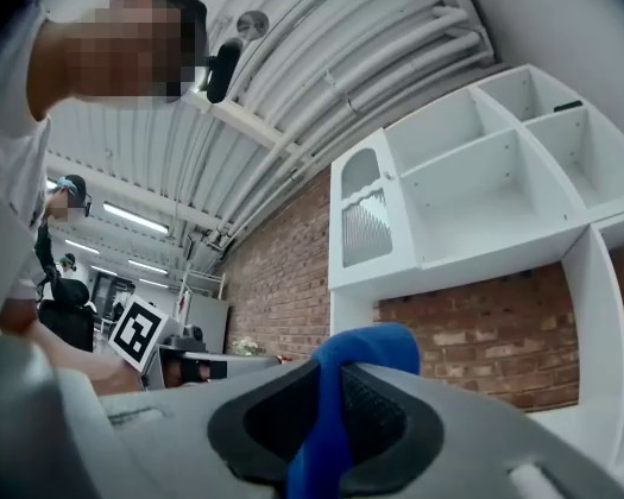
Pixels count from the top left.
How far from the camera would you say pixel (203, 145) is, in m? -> 1.83 m
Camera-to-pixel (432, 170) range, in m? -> 0.48 m
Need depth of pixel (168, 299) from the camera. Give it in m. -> 4.51 m
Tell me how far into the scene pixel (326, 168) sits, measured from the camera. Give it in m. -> 1.63 m
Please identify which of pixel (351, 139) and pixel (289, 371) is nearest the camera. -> pixel (289, 371)
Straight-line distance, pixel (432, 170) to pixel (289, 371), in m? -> 0.64 m
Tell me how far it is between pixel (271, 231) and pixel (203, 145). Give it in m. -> 1.30 m
